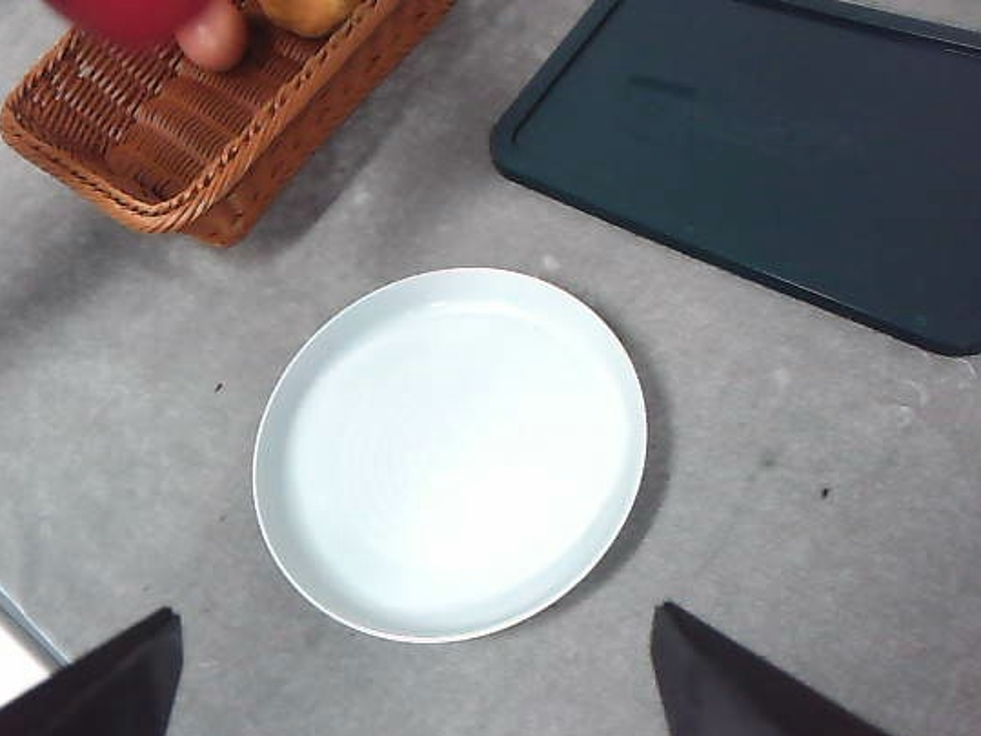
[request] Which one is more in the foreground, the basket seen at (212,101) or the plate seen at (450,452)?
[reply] the plate
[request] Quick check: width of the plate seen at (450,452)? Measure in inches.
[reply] about 7.3in
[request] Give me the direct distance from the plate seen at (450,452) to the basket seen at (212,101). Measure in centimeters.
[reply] about 30.6cm
